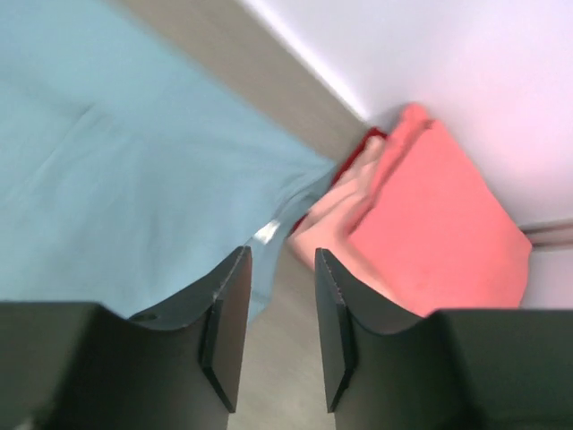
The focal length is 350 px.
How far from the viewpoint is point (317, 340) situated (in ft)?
1.381

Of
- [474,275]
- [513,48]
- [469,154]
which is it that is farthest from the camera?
[469,154]

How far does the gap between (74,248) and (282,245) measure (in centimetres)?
22.0

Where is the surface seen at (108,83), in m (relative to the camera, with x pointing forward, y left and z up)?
(0.385, 0.198, 0.145)

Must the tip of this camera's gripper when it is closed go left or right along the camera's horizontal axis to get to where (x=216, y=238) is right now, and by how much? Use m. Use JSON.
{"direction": "left", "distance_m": 0.078}

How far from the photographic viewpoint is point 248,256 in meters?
0.136

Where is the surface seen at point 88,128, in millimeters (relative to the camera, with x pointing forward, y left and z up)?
(368, 211, 91)

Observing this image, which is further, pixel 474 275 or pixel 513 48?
pixel 474 275

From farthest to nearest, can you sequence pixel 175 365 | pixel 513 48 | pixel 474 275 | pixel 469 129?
1. pixel 469 129
2. pixel 474 275
3. pixel 513 48
4. pixel 175 365

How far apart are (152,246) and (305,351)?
213mm

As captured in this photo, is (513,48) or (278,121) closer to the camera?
(513,48)

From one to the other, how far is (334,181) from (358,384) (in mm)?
413

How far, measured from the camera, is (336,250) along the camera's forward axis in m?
0.373

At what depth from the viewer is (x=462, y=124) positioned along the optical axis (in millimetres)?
437

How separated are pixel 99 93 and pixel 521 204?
0.550m

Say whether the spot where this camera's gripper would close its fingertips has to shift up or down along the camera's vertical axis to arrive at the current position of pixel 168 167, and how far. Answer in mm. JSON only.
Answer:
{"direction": "up", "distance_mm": 70}

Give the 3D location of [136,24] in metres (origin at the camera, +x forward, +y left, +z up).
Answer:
(0.409, 0.178, 0.224)

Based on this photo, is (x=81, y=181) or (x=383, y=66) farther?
(x=383, y=66)

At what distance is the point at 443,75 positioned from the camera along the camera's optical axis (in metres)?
0.402

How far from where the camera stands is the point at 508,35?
33.1cm

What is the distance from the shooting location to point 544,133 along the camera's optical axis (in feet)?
1.255

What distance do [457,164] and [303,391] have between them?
1.070ft

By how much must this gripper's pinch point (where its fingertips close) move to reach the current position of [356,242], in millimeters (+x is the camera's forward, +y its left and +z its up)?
(198, -71, -9)

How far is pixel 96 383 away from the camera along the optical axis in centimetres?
3.6

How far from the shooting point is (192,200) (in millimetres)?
396

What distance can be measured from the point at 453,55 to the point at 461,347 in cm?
42.3

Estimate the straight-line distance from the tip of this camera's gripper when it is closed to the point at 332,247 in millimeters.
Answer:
230
